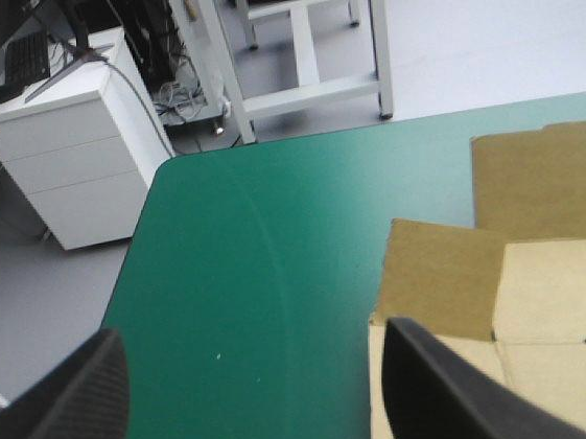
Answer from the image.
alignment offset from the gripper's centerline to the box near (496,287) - right 19.0 cm, down 11.3 cm
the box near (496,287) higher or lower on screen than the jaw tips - higher
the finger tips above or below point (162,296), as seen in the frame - below
